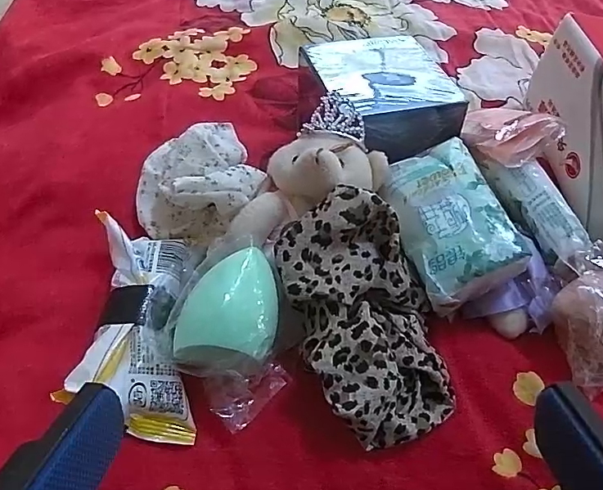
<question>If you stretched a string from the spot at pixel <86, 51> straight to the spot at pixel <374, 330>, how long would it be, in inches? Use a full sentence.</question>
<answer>The distance separating the spot at pixel <86, 51> and the spot at pixel <374, 330> is roughly 12 inches.</answer>
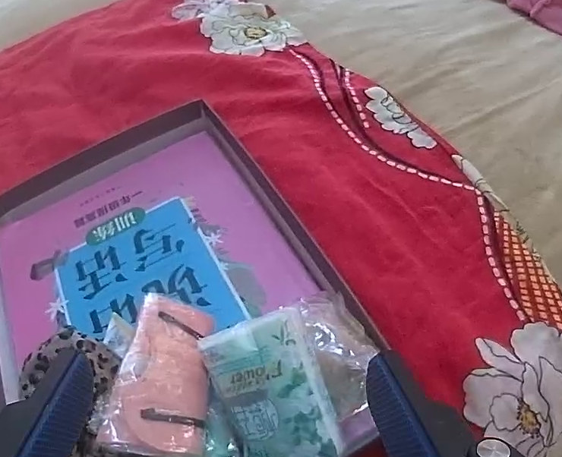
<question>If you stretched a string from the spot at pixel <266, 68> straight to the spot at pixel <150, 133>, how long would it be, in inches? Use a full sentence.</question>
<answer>The distance separating the spot at pixel <266, 68> and the spot at pixel <150, 133> is roughly 5 inches.</answer>
